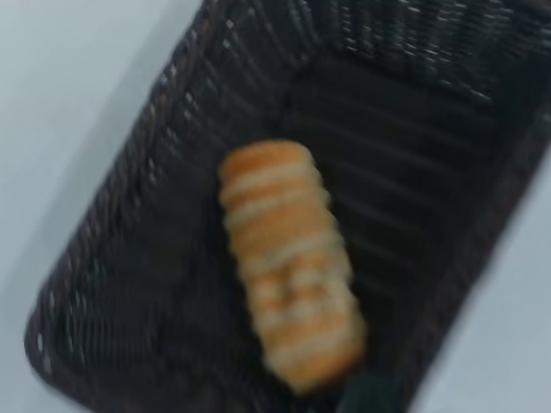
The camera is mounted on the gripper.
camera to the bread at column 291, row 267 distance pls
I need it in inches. 17.7 in
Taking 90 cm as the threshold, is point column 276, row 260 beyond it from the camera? no
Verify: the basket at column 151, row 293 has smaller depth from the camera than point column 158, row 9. yes
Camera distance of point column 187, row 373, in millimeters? 483 mm
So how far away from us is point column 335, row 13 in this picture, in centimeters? 52.6 cm
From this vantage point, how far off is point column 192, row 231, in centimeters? 50.7 cm
